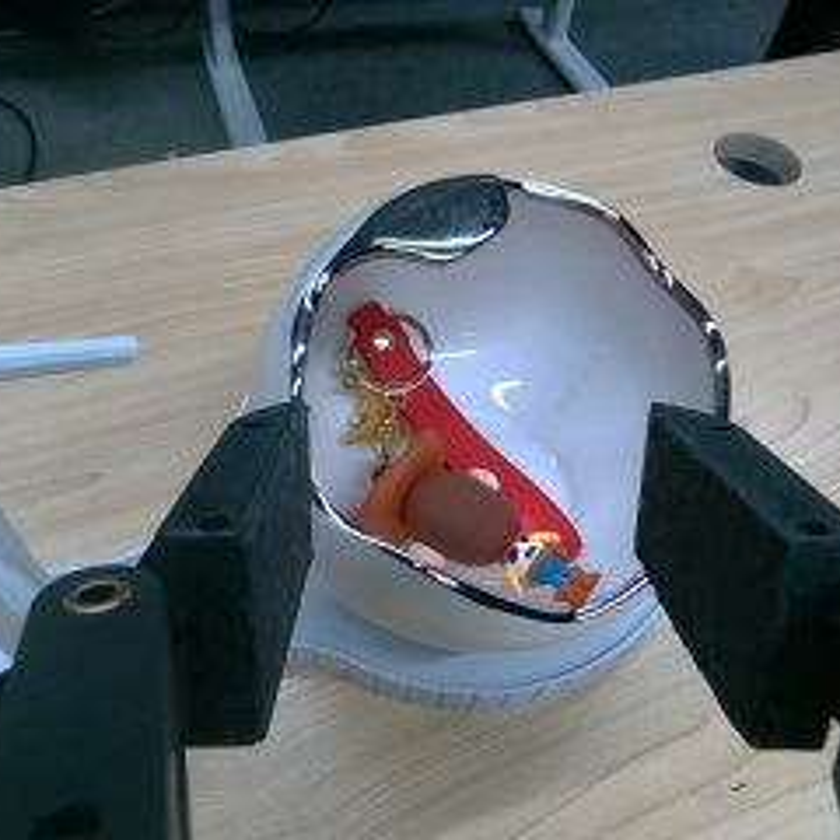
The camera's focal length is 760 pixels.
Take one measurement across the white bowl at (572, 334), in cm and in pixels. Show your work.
Physical span ~ 13.5 cm
Edge pixels: (394, 627), (569, 192)
Apparent span = sqrt((569 - 394)**2 + (627 - 192)**2) = 469 px
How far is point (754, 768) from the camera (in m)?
0.235
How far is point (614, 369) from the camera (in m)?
0.256
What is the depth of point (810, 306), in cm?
35.9
